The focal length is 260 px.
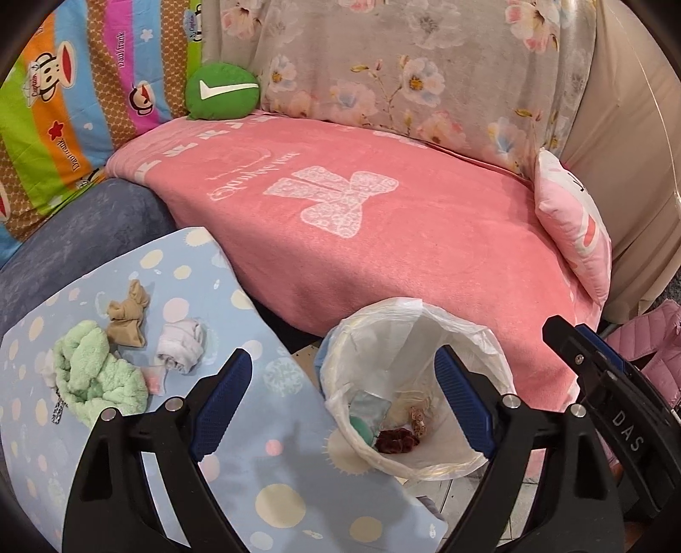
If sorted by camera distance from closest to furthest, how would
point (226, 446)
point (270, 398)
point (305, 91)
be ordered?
point (226, 446) → point (270, 398) → point (305, 91)

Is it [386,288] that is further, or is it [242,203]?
[242,203]

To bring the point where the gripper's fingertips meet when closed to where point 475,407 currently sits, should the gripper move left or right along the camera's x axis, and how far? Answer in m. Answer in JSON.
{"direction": "right", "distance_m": 0.046}

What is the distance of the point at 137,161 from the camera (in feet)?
1.982

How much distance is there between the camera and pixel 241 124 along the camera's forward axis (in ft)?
2.729

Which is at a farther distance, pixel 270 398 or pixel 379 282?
pixel 379 282

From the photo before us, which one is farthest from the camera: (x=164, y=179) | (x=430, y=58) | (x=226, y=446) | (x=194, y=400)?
(x=430, y=58)

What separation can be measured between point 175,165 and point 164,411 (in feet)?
2.417

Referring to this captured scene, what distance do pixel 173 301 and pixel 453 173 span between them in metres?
0.752

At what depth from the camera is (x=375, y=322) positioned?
14.30 inches

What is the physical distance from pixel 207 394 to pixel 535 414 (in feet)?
0.374

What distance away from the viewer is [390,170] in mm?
625

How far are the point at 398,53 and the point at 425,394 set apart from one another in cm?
97.2

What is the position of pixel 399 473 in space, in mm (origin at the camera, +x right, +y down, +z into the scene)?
(60, 204, 210)

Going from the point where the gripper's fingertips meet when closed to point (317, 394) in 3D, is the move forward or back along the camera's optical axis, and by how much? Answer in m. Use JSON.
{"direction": "forward", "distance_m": 0.155}

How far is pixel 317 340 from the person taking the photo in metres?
0.570

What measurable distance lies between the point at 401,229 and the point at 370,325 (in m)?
0.195

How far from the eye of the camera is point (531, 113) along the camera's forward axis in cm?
54.5

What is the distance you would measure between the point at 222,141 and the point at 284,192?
0.432 m

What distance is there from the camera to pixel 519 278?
401mm

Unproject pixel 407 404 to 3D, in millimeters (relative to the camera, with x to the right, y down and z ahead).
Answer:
(132, 256, 464)

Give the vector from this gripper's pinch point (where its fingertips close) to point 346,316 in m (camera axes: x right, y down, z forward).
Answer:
(0.010, 0.038, 0.332)

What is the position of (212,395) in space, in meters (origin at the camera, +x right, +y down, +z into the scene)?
(-0.046, 0.042, 0.078)

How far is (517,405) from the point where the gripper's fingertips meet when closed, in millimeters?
89

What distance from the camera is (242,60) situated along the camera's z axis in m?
0.833

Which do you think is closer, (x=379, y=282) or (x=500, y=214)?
(x=379, y=282)

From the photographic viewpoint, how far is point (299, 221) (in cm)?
43.1
